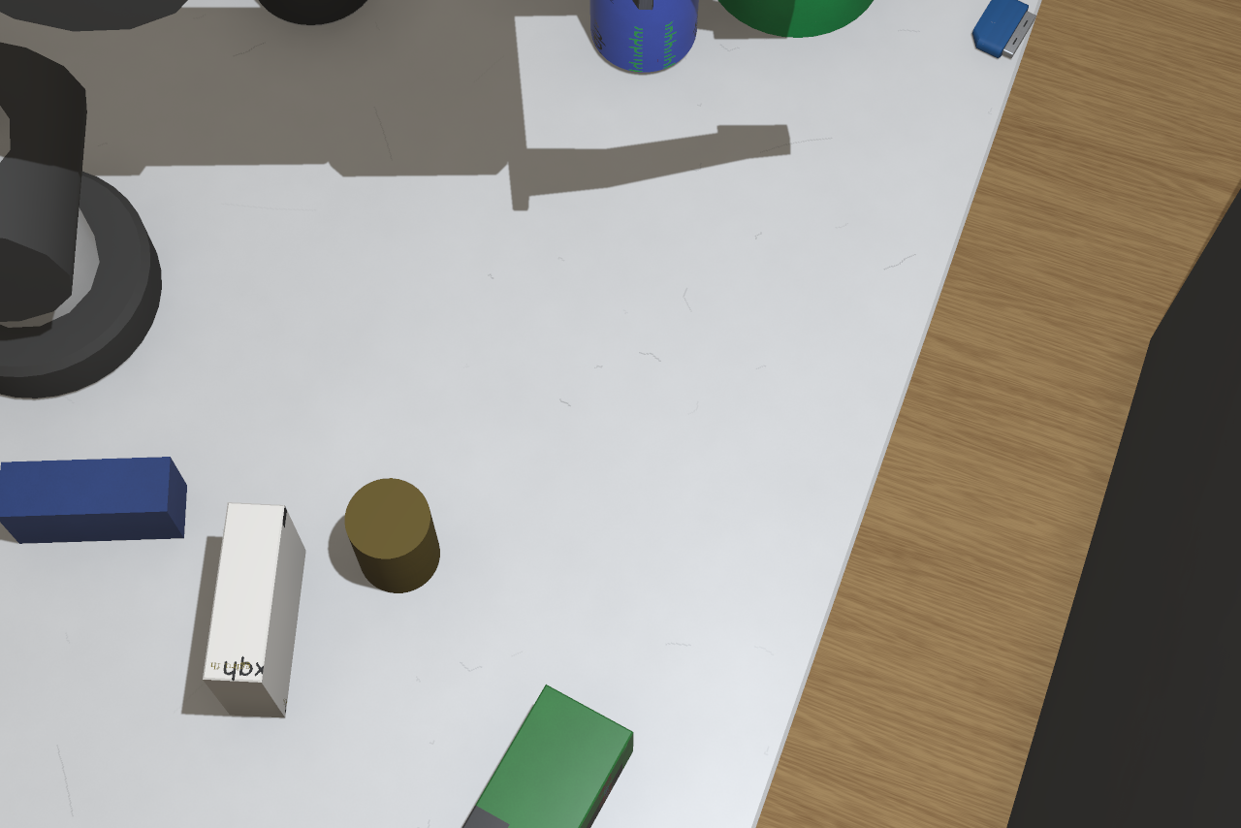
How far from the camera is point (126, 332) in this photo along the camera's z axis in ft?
3.220

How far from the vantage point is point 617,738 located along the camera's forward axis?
882 mm

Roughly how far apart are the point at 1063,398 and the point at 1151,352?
8.4 cm

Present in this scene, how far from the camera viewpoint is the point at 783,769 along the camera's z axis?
5.053 ft

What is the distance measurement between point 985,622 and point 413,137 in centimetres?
75.3

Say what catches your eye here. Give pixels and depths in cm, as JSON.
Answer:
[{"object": "block", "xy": [92, 499], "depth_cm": 93.0}, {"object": "box", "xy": [255, 611], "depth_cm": 87.8}]

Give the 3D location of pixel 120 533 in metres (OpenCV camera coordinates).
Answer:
(-0.251, 0.060, 0.954)

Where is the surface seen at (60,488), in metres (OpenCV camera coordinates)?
(-0.275, 0.036, 0.932)

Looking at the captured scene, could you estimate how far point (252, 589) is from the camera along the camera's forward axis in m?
0.883

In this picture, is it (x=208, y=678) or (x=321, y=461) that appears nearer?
(x=208, y=678)

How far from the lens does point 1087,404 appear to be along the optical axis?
166.6 centimetres

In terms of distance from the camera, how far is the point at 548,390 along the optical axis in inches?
39.21

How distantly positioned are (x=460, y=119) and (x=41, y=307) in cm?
26.3

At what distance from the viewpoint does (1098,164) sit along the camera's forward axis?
1761mm

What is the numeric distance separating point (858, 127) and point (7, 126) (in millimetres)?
454

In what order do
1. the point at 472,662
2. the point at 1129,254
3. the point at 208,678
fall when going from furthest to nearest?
the point at 1129,254 → the point at 472,662 → the point at 208,678

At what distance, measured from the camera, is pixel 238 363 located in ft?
3.288

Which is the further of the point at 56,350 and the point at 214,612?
the point at 56,350
